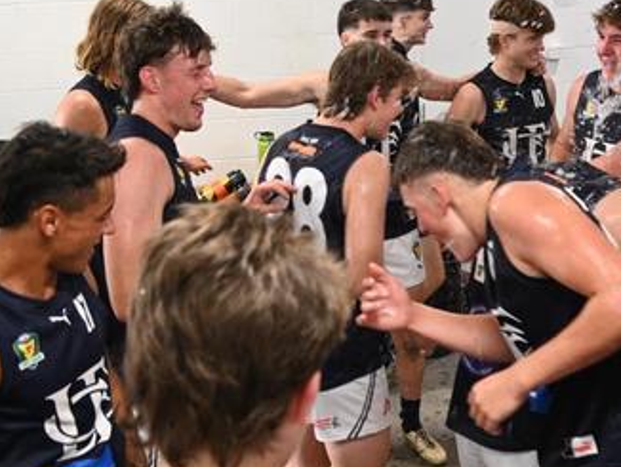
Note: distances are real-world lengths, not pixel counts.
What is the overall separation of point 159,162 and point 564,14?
5.15 meters

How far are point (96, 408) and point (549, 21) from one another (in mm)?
3742

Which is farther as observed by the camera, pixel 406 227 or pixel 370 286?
pixel 406 227

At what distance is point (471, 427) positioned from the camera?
287 cm

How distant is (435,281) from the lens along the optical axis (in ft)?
16.7

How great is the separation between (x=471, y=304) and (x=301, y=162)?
0.88m

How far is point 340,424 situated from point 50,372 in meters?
1.29

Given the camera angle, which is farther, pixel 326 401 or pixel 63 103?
pixel 63 103

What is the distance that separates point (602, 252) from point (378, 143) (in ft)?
8.34

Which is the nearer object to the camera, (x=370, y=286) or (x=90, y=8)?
(x=370, y=286)

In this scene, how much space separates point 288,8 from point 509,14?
172 cm

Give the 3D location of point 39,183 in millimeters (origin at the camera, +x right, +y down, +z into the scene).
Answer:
(-594, -106, 2372)

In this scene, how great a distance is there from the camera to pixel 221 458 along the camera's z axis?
1.20 metres

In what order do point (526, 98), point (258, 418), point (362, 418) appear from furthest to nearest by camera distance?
1. point (526, 98)
2. point (362, 418)
3. point (258, 418)

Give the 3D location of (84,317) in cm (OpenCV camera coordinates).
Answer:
(-53, 20, 249)

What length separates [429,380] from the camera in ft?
18.2

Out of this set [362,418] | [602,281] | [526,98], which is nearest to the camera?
[602,281]

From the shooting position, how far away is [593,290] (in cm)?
226

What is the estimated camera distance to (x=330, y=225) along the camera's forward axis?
11.7 ft

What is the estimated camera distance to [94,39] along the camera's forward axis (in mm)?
4513

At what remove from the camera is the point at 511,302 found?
2.47m

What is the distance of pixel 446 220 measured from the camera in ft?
8.58

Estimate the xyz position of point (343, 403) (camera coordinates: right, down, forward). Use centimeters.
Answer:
(11, 55, 339)
